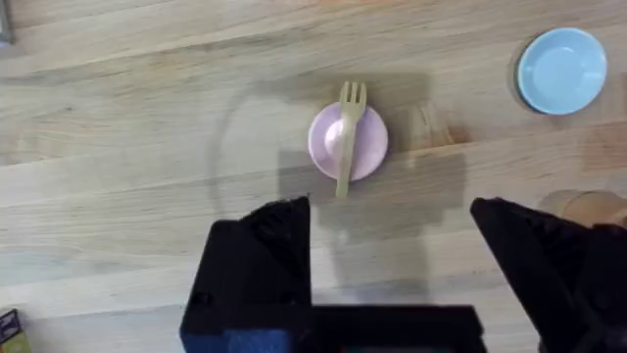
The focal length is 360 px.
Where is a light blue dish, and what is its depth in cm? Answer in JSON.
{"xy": [562, 65], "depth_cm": 34.0}
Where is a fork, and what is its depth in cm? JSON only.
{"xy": [354, 94], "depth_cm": 34.3}
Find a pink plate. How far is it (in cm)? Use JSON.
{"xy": [325, 130], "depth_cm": 36.2}
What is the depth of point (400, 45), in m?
0.351
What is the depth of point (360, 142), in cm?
36.2
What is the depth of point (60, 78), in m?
0.378
